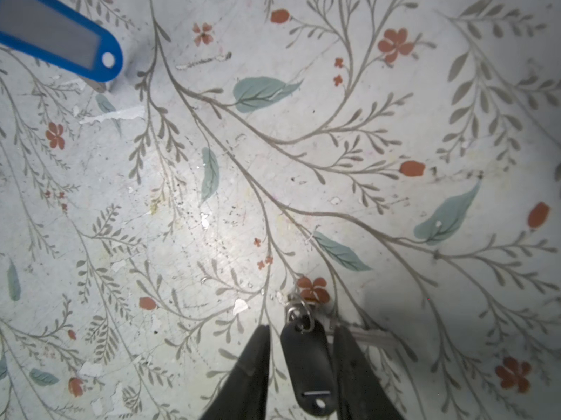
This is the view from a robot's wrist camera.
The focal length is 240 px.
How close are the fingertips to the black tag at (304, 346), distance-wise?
0.8cm.
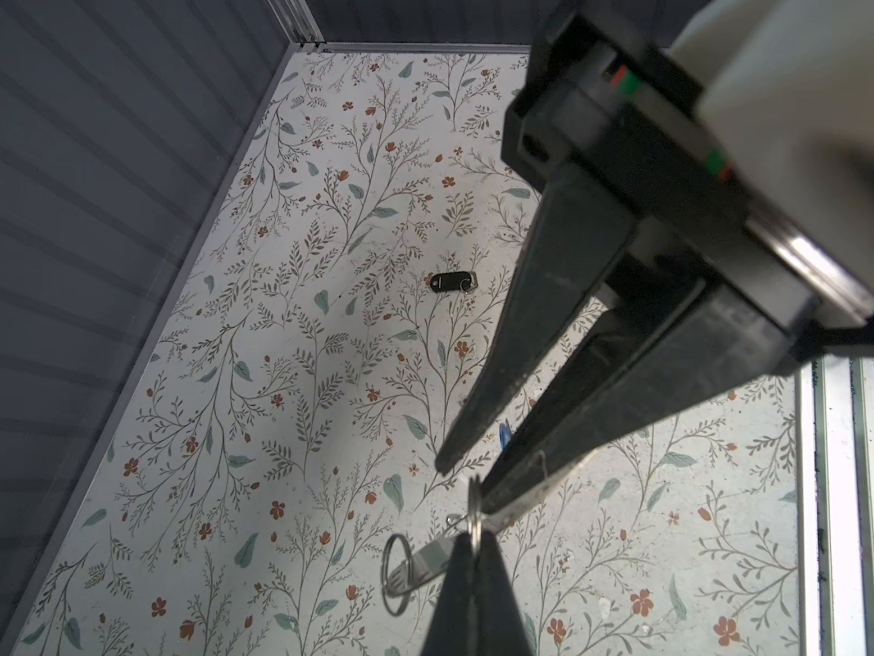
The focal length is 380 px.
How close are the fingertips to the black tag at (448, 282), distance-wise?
35.8cm.
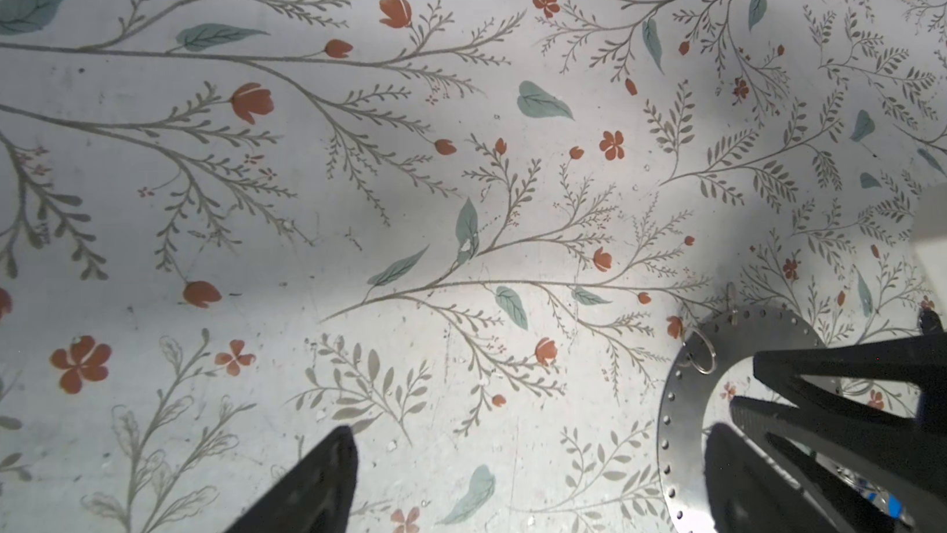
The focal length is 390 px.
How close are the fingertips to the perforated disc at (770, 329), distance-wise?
20.4cm.
